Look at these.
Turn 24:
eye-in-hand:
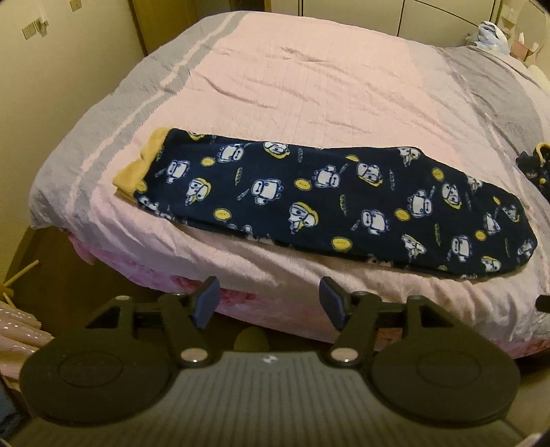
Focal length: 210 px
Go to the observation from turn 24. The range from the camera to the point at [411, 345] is 53 mm.
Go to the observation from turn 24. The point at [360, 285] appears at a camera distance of 348 mm.
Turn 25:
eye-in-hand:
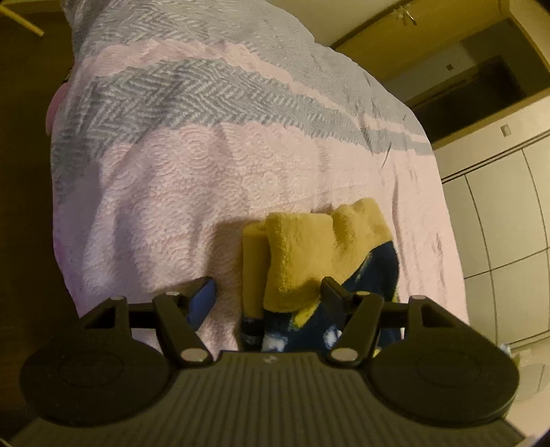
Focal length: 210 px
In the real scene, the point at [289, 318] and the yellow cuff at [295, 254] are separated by 40 mm, point to point.
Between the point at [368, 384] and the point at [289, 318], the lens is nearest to the point at [368, 384].
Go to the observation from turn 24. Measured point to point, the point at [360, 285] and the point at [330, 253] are 81 mm apart.
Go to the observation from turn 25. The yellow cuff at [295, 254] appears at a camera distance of 128 mm.
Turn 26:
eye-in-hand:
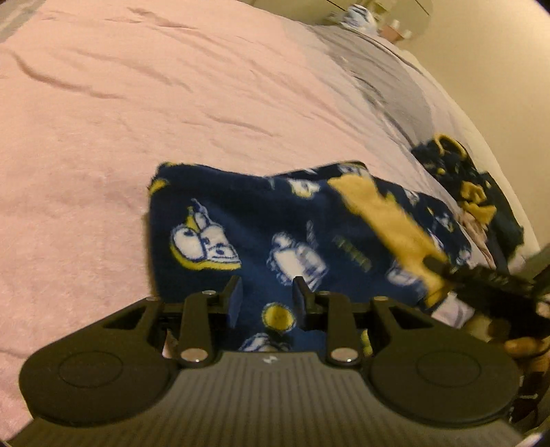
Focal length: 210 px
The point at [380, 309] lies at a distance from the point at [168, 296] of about 135 mm.
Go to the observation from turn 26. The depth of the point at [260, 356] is 57 mm.
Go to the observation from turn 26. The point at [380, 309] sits 79 mm from the camera.
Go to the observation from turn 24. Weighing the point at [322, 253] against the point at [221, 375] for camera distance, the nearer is the point at [221, 375].
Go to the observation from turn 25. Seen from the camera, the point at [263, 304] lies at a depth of 124 mm.
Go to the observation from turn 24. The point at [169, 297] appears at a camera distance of 90 mm.
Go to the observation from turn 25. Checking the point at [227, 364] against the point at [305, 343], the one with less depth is the point at [227, 364].
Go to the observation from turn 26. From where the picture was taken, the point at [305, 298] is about 103 mm away.
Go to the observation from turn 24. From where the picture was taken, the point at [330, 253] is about 353 mm away.
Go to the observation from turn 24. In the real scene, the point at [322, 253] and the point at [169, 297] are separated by 299 mm, point to point.
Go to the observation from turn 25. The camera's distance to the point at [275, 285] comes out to 122 mm.
